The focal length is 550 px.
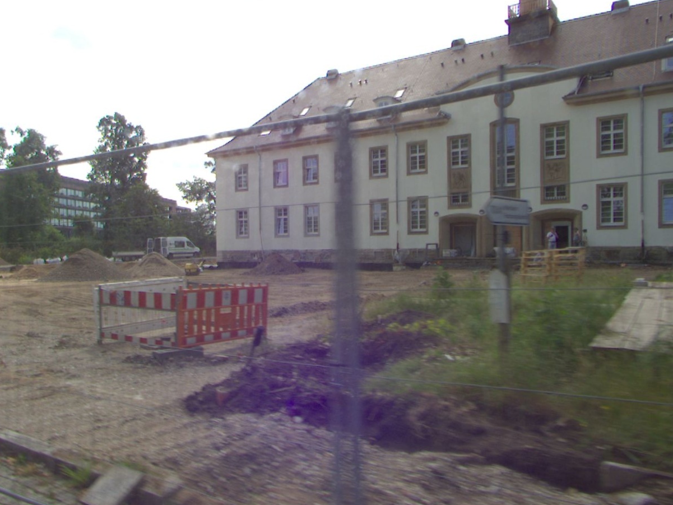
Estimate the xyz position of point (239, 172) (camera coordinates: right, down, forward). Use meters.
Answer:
(-8.63, -6.80, 47.90)

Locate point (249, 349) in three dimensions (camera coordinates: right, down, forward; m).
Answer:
(-1.42, 1.51, 8.77)

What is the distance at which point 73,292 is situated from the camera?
2320cm

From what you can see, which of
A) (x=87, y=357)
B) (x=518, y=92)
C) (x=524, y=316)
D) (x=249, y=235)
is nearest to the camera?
(x=518, y=92)

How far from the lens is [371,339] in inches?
274

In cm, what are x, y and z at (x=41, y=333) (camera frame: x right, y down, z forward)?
(-658, 173, 1165)

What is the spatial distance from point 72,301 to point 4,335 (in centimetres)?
787

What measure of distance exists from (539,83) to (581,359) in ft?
14.3

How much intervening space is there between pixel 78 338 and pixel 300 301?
944 centimetres

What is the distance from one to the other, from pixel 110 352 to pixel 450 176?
31.8 m

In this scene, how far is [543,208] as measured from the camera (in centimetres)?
3504

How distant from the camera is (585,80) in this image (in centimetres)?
164

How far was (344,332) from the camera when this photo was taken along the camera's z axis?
9.06 metres

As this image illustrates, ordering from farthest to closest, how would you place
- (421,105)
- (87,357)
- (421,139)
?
(421,139)
(87,357)
(421,105)

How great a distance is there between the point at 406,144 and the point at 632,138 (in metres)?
13.5

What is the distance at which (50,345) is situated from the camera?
31.7 feet

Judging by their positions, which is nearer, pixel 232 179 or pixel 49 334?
pixel 49 334

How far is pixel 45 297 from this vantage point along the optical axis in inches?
816

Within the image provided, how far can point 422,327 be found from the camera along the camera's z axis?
764 cm

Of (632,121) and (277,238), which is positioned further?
(277,238)

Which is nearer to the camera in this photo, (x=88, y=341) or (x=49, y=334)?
(x=88, y=341)

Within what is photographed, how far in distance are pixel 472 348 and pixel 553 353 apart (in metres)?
1.42

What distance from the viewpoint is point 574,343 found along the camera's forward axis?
4819mm
